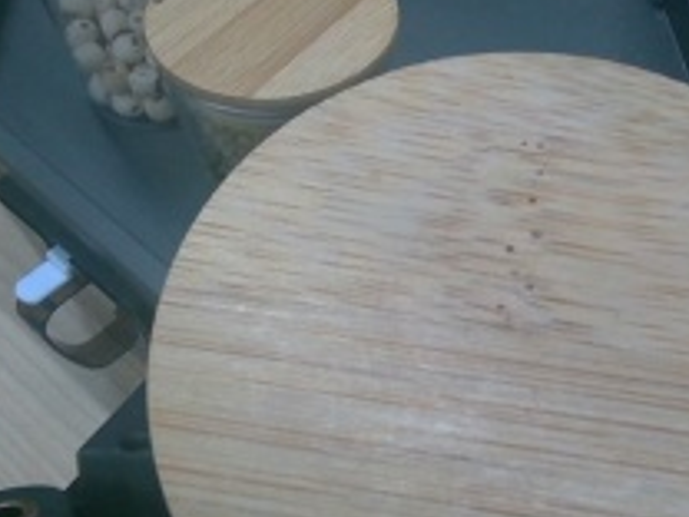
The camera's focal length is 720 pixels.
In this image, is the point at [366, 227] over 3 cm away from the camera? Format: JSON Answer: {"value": true}
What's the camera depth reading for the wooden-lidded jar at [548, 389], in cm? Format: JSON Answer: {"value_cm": 5.0}
